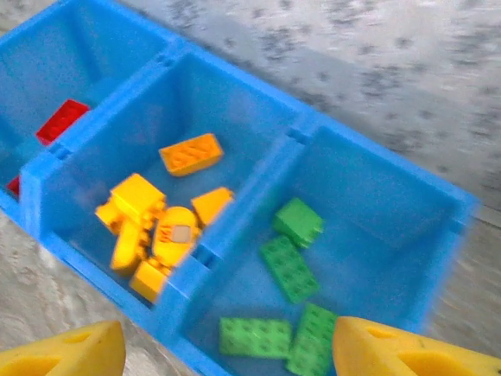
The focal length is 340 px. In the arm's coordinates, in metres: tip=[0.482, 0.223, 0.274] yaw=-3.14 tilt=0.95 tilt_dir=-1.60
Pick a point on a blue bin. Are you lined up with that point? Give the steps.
Blue bin: pixel (233, 73)
Spot straight below the gripper: (220, 373)
Offset right in the image ≈ 0.013 m
Offset up in the image ≈ 0.259 m
Image right, in the arm's axes = (cos(yaw), sin(yaw)) = (cos(-3.14), sin(-3.14)) = (-1.000, -0.002)
Image up, in the arm's axes = (-sin(yaw), cos(yaw)) = (0.002, -1.000)
Move = offset right * image right + offset up * image up = 0.013 * (-1.000, -0.002) + 0.259 * (0.002, -1.000) = (-0.012, -0.259) m
Target = tip + move = (0.482, 0.223) + (-0.012, -0.259) = (0.470, -0.036) m
Distance to move = sqrt((-0.012)^2 + (-0.259)^2) = 0.259 m
Lined up (within 0.02 m)? 0.259 >= 0.02, so no
